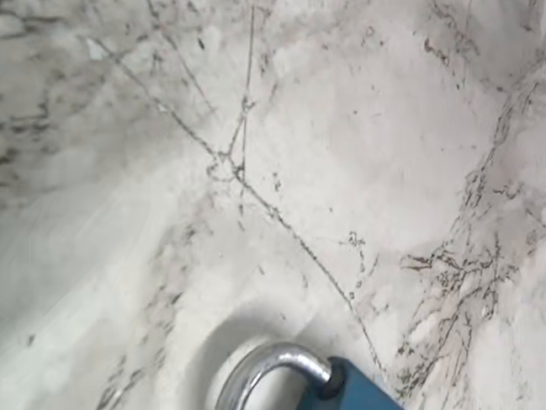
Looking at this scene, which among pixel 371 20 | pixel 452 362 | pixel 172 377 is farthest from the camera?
pixel 452 362

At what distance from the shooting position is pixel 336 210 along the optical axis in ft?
0.610

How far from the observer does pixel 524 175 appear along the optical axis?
279 mm

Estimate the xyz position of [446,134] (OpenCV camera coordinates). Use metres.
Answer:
(0.076, -0.028, 0.232)

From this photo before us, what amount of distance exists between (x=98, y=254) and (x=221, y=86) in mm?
52

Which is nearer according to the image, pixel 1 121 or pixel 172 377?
pixel 1 121

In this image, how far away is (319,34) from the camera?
0.602ft

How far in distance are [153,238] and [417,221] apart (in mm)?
110

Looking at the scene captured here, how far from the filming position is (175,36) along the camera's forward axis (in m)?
0.150

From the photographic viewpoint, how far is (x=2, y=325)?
12.5 cm

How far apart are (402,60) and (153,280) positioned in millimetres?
125

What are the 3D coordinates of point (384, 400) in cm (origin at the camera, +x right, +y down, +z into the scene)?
(3.6, 5.6, 17.6)

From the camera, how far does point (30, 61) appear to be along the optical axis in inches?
5.08

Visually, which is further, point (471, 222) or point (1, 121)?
point (471, 222)

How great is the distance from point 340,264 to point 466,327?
8.4cm

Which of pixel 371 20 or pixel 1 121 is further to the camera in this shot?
pixel 371 20

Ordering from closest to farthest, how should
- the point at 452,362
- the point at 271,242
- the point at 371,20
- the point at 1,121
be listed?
1. the point at 1,121
2. the point at 271,242
3. the point at 371,20
4. the point at 452,362

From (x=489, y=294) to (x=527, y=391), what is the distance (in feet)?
0.199

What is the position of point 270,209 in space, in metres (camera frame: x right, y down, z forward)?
(0.001, 0.001, 0.169)

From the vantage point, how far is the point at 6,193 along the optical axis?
4.94 inches

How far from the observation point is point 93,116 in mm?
137

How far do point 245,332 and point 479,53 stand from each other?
0.173 metres

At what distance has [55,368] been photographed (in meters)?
0.131
